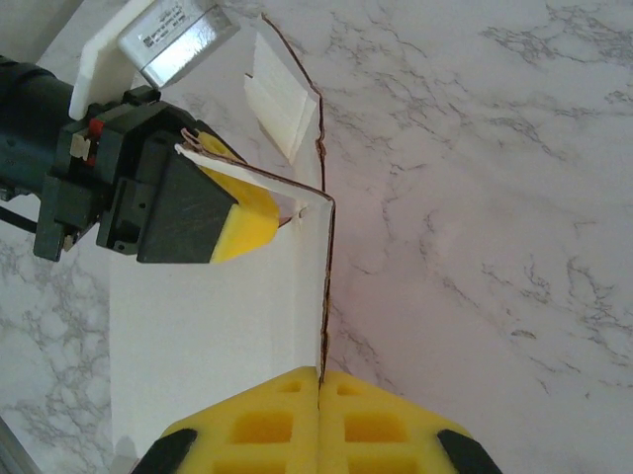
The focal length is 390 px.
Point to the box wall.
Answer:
(217, 335)

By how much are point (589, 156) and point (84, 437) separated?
47.1cm

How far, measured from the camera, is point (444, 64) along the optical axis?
345mm

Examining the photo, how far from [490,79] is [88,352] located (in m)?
0.438

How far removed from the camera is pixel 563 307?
0.259 m

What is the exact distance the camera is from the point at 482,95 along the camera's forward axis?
12.78 inches

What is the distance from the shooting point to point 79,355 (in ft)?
1.205

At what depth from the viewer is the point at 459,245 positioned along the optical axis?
292 mm

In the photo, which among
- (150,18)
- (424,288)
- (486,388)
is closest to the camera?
(150,18)

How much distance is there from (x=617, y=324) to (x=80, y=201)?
31.0 cm

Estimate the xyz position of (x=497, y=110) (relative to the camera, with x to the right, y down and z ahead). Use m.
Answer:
(0.148, -0.107, 0.317)

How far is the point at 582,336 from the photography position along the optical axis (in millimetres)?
250

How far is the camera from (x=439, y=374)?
0.269 meters

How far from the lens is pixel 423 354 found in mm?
276

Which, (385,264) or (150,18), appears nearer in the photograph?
(150,18)

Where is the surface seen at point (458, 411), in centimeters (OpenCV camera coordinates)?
(9.5, 11.5, 25.9)

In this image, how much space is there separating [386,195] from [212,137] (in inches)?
6.23

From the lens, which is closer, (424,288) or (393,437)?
(393,437)
